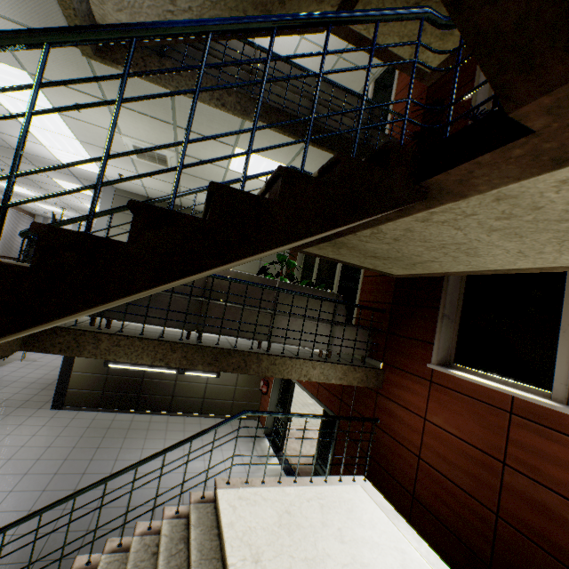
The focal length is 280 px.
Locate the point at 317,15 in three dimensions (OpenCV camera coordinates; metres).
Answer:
(0.18, -1.43, 1.51)

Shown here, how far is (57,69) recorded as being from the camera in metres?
3.87

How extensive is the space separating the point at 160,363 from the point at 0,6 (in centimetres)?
426

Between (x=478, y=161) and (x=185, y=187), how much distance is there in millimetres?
7429

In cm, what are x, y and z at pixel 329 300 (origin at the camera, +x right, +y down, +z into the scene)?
(73, 25, 462)

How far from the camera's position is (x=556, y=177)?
1.30 m

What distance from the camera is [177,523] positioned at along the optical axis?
3.46m

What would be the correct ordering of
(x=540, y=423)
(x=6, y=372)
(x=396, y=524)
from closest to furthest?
(x=540, y=423) → (x=396, y=524) → (x=6, y=372)

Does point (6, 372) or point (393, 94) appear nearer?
point (393, 94)

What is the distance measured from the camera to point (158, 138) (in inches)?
205

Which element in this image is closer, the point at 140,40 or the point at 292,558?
the point at 140,40

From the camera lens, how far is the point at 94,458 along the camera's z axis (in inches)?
255

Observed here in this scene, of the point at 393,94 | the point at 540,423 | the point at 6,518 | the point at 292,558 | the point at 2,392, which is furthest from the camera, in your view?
the point at 2,392

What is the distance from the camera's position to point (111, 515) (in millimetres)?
5059

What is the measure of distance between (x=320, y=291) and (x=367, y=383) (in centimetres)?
166

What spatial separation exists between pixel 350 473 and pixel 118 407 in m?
7.38

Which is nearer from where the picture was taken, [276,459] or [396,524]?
[396,524]

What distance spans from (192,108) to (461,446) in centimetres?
412

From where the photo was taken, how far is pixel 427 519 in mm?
3477

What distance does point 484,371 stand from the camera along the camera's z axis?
3.37m

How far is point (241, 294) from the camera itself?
4281mm

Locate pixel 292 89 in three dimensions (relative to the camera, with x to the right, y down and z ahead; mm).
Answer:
(121, -3127, 4559)

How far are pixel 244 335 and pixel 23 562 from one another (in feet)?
14.5
